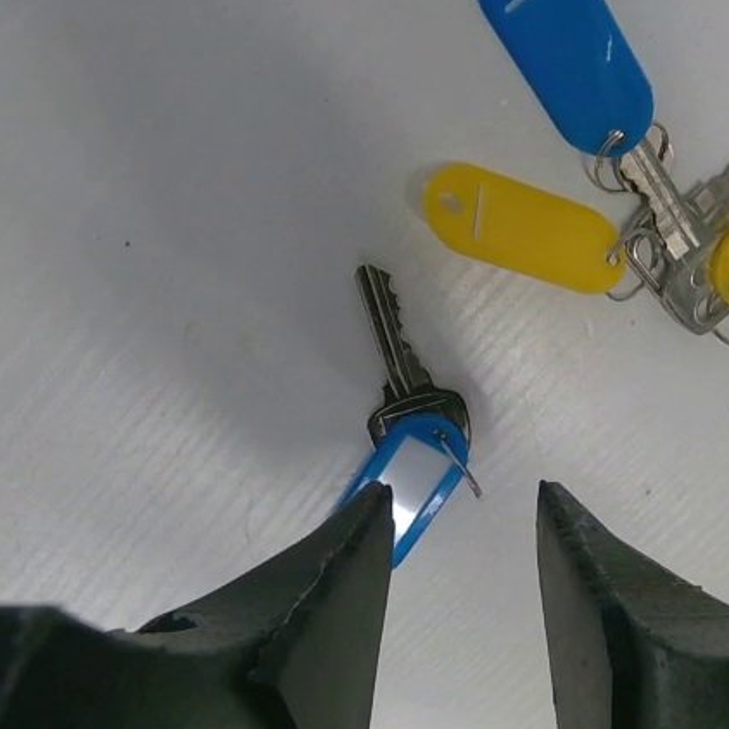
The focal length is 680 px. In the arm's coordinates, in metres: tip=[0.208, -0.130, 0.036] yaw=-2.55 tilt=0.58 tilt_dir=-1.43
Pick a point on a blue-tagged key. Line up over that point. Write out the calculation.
Blue-tagged key: pixel (418, 431)
Spot straight below the gripper: (446, 458)
Error right in the image ≈ -0.007 m
Error up in the image ≈ 0.008 m
Image right, in the arm's axes = (cos(yaw), sin(yaw)) = (cos(-2.55), sin(-2.55)) = (-0.830, -0.558)
Image up, in the arm's axes = (-sin(yaw), cos(yaw)) = (0.558, -0.830)
Move = error right · image right + error up · image up = -0.007 · (-0.830, -0.558) + 0.008 · (0.558, -0.830) = (0.010, -0.003) m
Target = tip + move = (0.208, -0.130) + (0.010, -0.003) = (0.218, -0.133) m
Length of the move = √(0.010² + (-0.003)²) = 0.010 m
Lined up to begin with (within 0.02 m)? 0.010 < 0.02, so yes
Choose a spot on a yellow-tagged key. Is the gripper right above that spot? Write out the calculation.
Yellow-tagged key: pixel (503, 223)
Spot straight below the gripper: (446, 458)
Error right in the image ≈ 0.011 m
Error up in the image ≈ 0.056 m
Image right, in the arm's axes = (cos(yaw), sin(yaw)) = (cos(-2.55), sin(-2.55)) = (-0.830, -0.558)
Image up, in the arm's axes = (-sin(yaw), cos(yaw)) = (0.558, -0.830)
Move = error right · image right + error up · image up = 0.011 · (-0.830, -0.558) + 0.056 · (0.558, -0.830) = (0.022, -0.053) m
Target = tip + move = (0.208, -0.130) + (0.022, -0.053) = (0.230, -0.183) m
Length of the move = √(0.022² + (-0.053)²) = 0.057 m
Lined up (within 0.02 m)? 0.057 ≥ 0.02, so no
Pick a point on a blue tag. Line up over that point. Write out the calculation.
Blue tag: pixel (564, 42)
Spot straight below the gripper: (446, 458)
Error right in the image ≈ 0.023 m
Error up in the image ≈ 0.091 m
Image right, in the arm's axes = (cos(yaw), sin(yaw)) = (cos(-2.55), sin(-2.55)) = (-0.830, -0.558)
Image up, in the arm's axes = (-sin(yaw), cos(yaw)) = (0.558, -0.830)
Move = error right · image right + error up · image up = 0.023 · (-0.830, -0.558) + 0.091 · (0.558, -0.830) = (0.032, -0.088) m
Target = tip + move = (0.208, -0.130) + (0.032, -0.088) = (0.240, -0.218) m
Length of the move = √(0.032² + (-0.088)²) = 0.094 m
Lined up to begin with (within 0.02 m)? 0.094 ≥ 0.02, so no
